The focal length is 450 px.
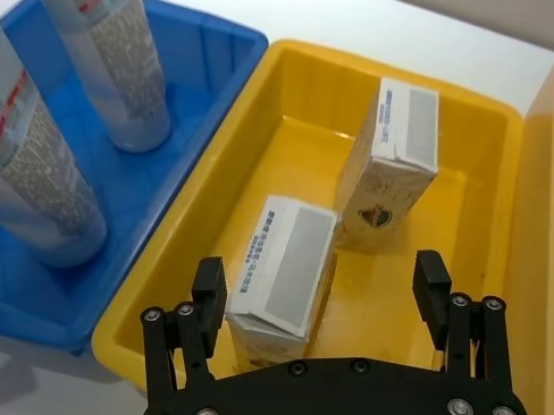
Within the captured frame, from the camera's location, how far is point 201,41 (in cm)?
32.3

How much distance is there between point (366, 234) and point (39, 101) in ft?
0.629

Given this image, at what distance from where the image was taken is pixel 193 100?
0.362m

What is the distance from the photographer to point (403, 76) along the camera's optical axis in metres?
0.296

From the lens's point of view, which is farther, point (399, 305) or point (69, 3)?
point (399, 305)

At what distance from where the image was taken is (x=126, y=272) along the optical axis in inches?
8.58

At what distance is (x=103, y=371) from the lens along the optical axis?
26.3 centimetres

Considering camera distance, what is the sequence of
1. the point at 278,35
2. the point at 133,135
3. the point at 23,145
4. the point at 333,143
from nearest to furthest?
the point at 23,145 → the point at 133,135 → the point at 333,143 → the point at 278,35

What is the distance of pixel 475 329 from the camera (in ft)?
0.475

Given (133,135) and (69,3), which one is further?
(133,135)

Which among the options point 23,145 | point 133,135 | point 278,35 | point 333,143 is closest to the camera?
point 23,145

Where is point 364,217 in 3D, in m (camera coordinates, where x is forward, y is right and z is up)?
(0.263, 0.053, -0.006)

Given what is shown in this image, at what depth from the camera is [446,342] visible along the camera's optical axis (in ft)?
0.461

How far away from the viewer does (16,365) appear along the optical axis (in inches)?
10.38

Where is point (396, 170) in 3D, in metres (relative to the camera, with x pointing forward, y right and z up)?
(0.222, 0.060, 0.019)

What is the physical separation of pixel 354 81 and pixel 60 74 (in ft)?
0.752

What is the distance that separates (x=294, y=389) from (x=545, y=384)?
10.4 centimetres

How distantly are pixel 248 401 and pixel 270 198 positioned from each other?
0.341 ft

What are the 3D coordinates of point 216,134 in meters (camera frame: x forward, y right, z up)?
(0.265, -0.035, 0.043)

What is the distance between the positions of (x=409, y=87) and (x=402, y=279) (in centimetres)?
12.4

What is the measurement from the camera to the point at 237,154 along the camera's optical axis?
287mm

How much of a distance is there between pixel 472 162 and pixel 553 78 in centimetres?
9.0

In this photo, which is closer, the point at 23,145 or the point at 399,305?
the point at 23,145
